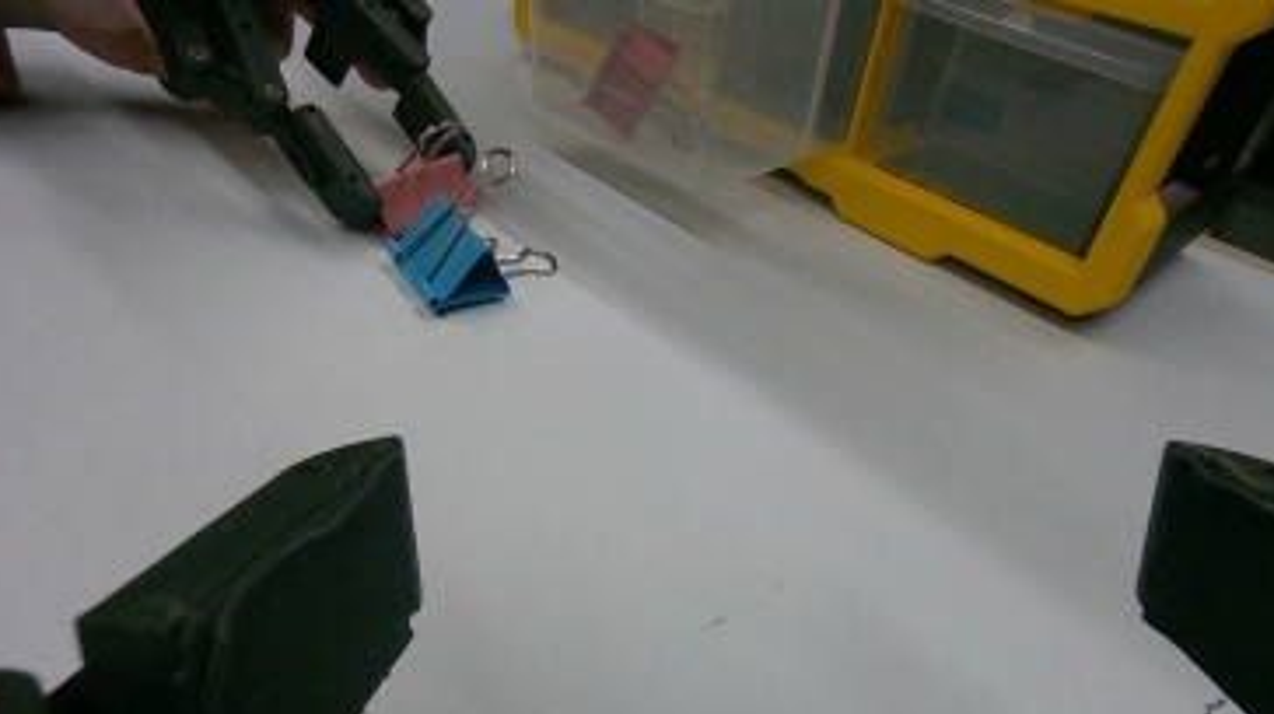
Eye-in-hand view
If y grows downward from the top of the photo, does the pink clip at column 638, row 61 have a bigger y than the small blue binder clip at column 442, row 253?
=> No.
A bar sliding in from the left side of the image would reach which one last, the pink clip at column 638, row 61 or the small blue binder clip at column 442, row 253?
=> The pink clip.
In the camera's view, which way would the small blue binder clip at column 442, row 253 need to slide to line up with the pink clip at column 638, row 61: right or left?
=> Right.
